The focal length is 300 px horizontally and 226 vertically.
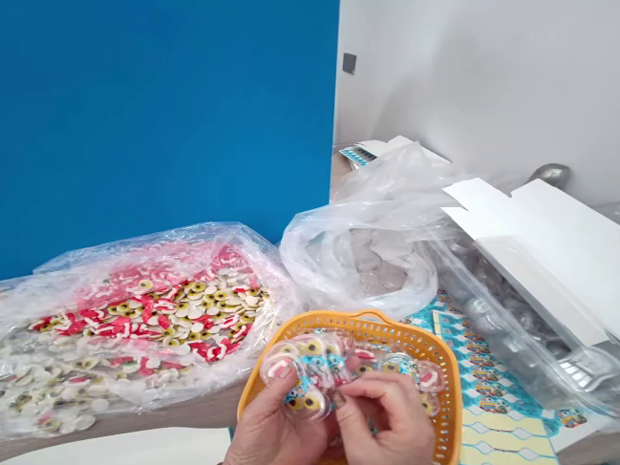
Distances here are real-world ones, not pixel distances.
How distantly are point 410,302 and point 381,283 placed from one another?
0.340 ft

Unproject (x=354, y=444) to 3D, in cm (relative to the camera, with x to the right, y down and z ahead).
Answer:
(3.4, 21.9, 19.6)

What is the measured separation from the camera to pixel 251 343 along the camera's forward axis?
0.41 m

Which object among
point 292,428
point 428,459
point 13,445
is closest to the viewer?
point 428,459

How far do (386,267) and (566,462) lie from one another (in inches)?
17.24

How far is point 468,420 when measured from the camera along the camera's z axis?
33.3 cm

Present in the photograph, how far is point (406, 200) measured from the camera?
0.58m

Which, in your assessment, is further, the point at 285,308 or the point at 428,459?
the point at 285,308

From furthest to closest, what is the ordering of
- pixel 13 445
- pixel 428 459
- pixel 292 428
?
1. pixel 13 445
2. pixel 292 428
3. pixel 428 459

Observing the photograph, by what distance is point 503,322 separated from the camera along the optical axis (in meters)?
0.39

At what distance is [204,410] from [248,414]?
8.08 inches

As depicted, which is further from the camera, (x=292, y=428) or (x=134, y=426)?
(x=134, y=426)

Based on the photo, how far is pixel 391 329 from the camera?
39.4 centimetres

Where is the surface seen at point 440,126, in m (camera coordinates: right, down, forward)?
(0.406, -0.427, 1.013)

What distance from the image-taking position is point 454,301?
1.674 ft

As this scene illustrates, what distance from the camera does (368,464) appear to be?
7.17 inches

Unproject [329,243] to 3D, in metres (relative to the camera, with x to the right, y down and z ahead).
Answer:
(0.035, 0.026, 0.517)

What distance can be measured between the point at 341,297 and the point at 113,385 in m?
0.35

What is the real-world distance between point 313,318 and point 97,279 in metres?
0.38

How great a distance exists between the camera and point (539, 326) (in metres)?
0.39

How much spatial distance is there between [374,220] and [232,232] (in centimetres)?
24.5

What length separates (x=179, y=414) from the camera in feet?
1.17
